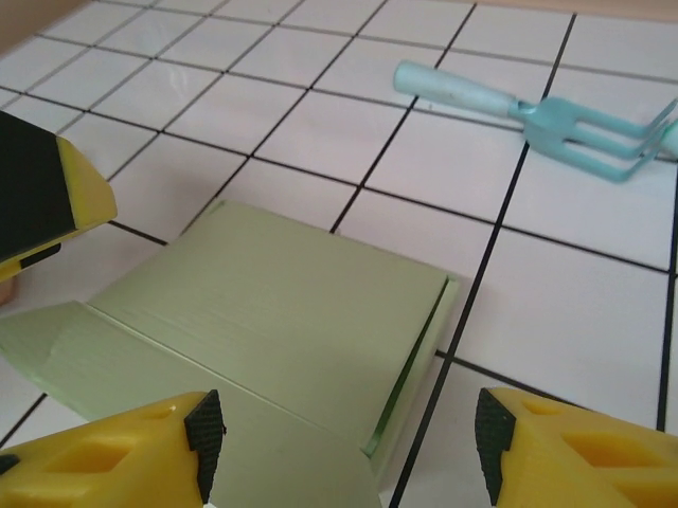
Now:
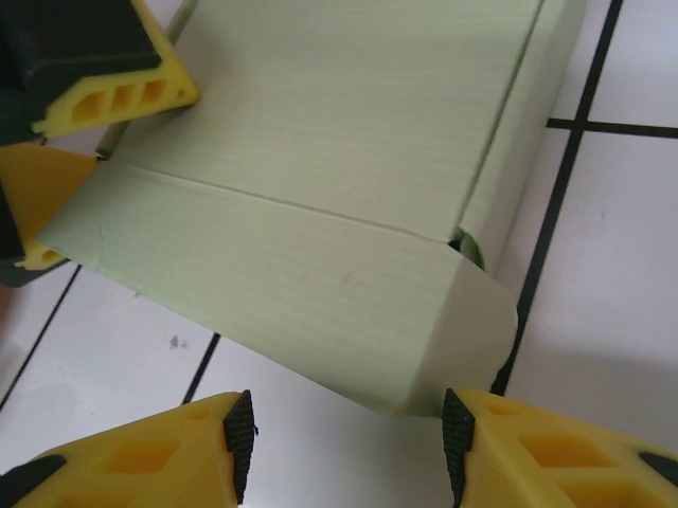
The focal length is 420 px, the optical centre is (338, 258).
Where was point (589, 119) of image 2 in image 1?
[455, 355]
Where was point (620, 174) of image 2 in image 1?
[467, 395]
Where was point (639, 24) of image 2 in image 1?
[486, 302]
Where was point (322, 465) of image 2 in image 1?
out of view
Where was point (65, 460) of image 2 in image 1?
on the gripper
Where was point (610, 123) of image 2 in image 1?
[466, 360]
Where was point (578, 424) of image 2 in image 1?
on the gripper
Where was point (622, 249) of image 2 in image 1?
[463, 444]
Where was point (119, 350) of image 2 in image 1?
hidden
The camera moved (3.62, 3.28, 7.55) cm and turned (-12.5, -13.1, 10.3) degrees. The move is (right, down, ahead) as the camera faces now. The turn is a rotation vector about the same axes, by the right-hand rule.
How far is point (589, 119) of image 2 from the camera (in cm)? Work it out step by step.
In image 1: (455, 355)
Lens distortion: small
With the camera's turn undone = (455, 355) rotated by (12.5, 13.1, -10.3) degrees = (572, 234)
Shift in y = 234 - 119 = 115 px
Pixels from centre = 234 - 258 = -24 px
Depth = (focal length × move down - pixels from centre × move ahead) / shift = (420 × 3.28 - (-24) × 7.55) / 115 = (1377.6 - (-181.2)) / 115 = 1558.8 / 115 = 13.6 cm
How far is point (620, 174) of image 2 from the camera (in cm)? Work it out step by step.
In image 1: (467, 395)
Lens distortion: small
With the camera's turn undone = (467, 395) rotated by (12.5, 13.1, -10.3) degrees = (590, 273)
Shift in y = 273 - 174 = 99 px
Pixels from centre = 273 - 258 = 15 px
Depth = (focal length × move down - pixels from centre × move ahead) / shift = (420 × 3.28 - 15 × 7.55) / 99 = (1377.6 - 113.25) / 99 = 1264.35 / 99 = 12.8 cm
